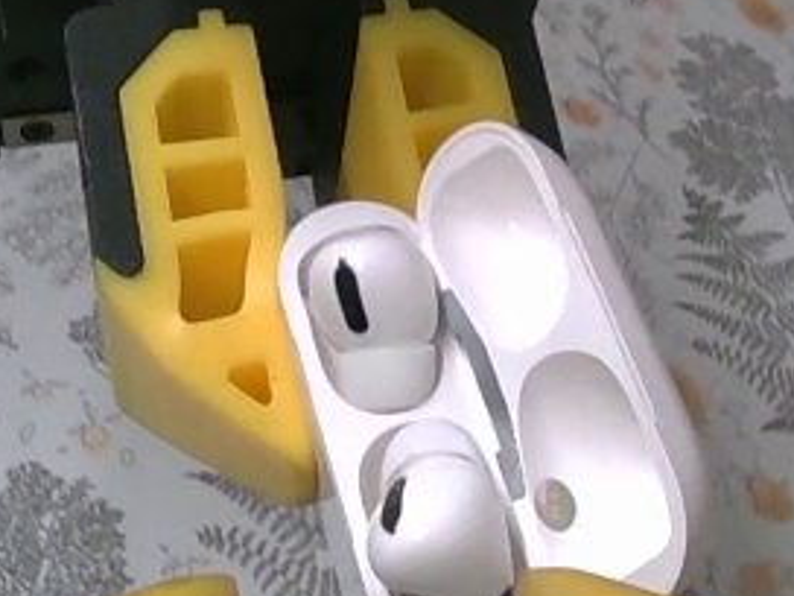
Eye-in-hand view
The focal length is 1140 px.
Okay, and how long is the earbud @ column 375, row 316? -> 2.1cm
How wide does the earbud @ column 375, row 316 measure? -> 1.5cm
